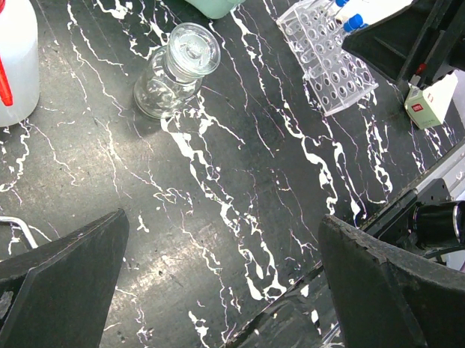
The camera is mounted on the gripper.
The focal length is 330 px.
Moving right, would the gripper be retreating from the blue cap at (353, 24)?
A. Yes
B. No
B
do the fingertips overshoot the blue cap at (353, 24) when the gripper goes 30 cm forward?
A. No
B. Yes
B
